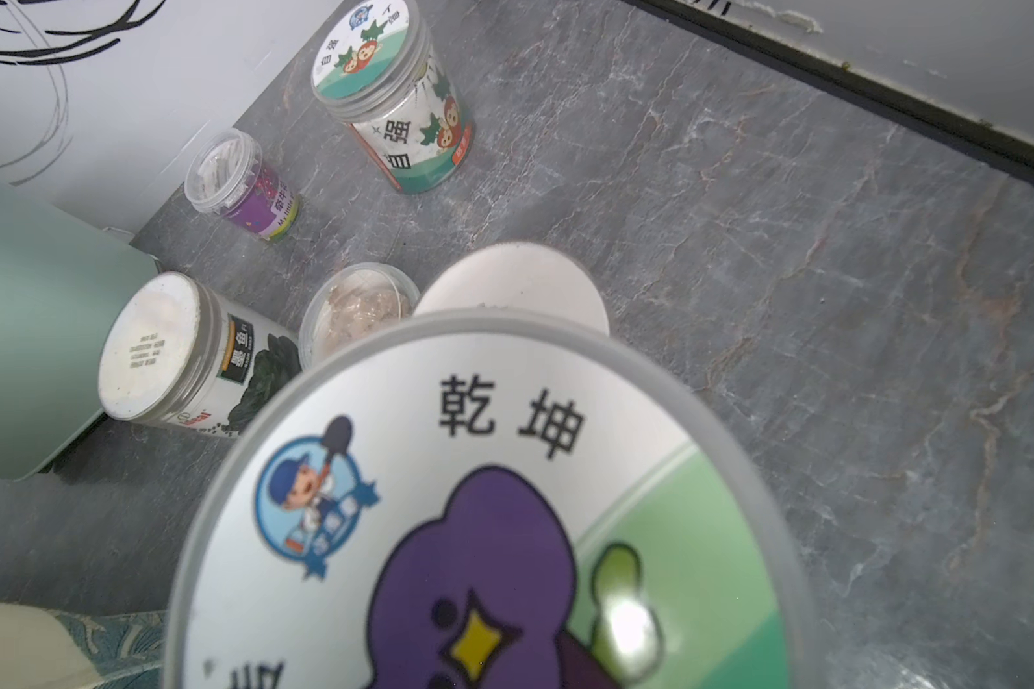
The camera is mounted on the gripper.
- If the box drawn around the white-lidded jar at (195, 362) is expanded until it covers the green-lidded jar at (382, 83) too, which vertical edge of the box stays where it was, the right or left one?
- Left
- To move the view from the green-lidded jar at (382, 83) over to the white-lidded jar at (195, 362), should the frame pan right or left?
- Left
